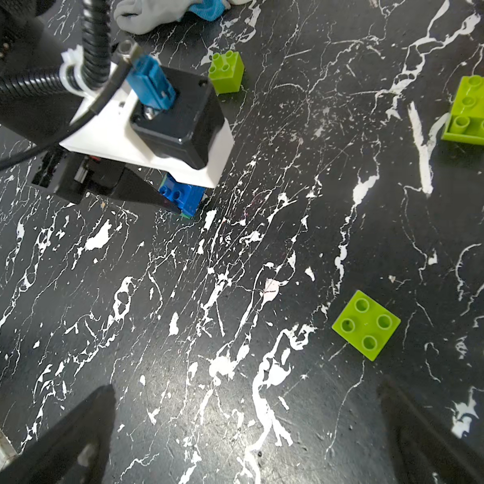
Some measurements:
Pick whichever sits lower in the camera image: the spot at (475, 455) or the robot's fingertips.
the spot at (475, 455)
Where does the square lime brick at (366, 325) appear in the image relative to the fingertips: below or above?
above
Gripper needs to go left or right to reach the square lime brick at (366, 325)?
right
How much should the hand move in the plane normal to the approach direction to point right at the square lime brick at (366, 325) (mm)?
right 78 and down 39
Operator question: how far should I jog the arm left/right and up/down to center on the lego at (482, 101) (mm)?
right 165 and up 87
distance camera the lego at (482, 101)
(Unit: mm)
194
